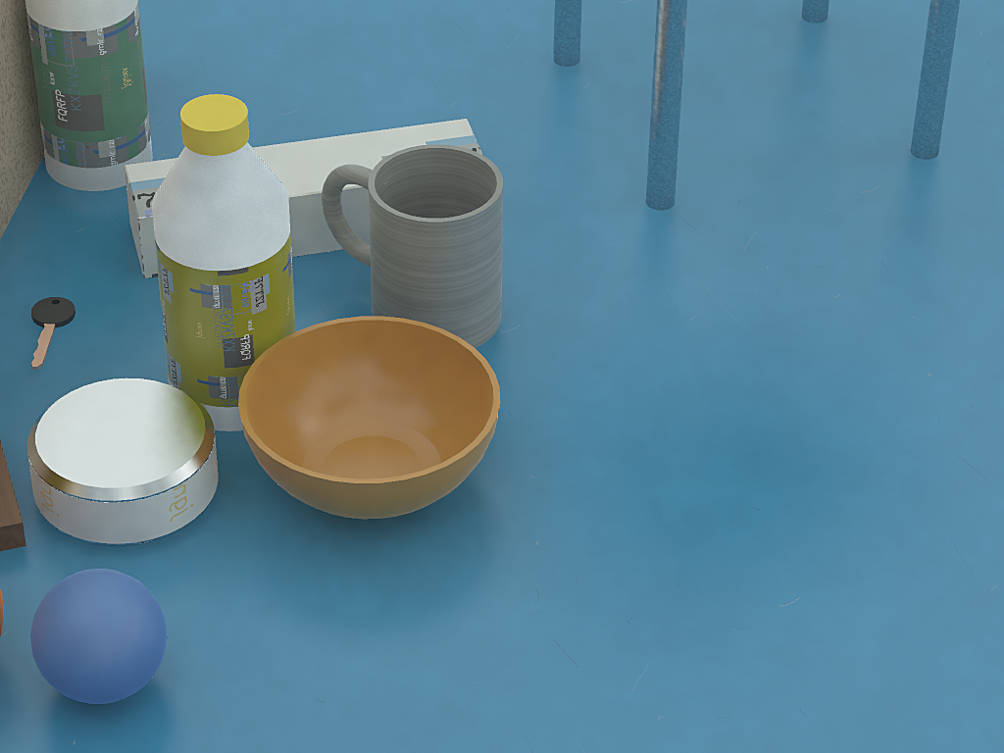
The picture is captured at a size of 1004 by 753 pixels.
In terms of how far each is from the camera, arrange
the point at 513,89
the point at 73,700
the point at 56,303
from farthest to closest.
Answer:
the point at 513,89, the point at 56,303, the point at 73,700

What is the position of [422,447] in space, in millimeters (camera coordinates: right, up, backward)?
(-38, -33, -1212)

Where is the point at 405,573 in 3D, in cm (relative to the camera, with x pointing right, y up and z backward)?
(-4.3, -8.8, -115.3)

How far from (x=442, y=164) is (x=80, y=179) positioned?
0.219 metres

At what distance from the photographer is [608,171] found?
4.587 ft

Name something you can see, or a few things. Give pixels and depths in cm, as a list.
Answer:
- mug (426, 252): 123.3 cm
- ball (98, 636): 105.3 cm

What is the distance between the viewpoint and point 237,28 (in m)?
1.507

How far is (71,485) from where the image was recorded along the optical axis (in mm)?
1145

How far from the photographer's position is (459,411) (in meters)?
1.210

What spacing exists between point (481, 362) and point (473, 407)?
0.076 ft

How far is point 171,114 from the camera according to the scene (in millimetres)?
1437

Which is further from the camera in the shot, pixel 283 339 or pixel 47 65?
pixel 47 65

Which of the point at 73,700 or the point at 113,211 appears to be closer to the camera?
the point at 73,700

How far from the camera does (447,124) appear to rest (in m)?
1.362

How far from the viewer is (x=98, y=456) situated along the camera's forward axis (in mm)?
1159

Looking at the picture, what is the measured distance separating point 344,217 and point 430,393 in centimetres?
12.8

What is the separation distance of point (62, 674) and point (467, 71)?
536 mm

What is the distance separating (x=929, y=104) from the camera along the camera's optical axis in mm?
1387
